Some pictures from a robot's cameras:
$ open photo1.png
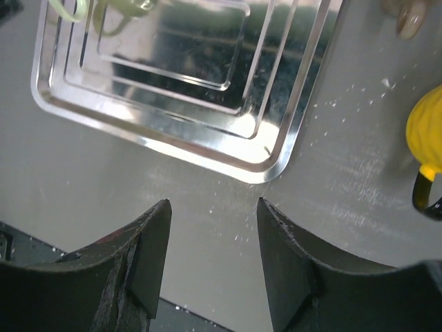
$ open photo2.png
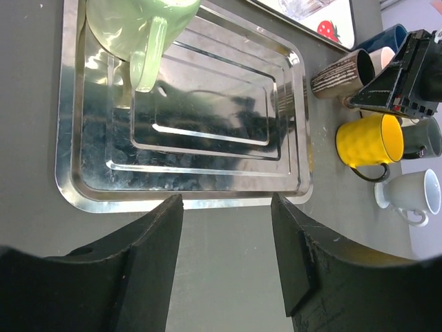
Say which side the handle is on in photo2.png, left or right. Left
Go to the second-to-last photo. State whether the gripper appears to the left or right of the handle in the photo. Left
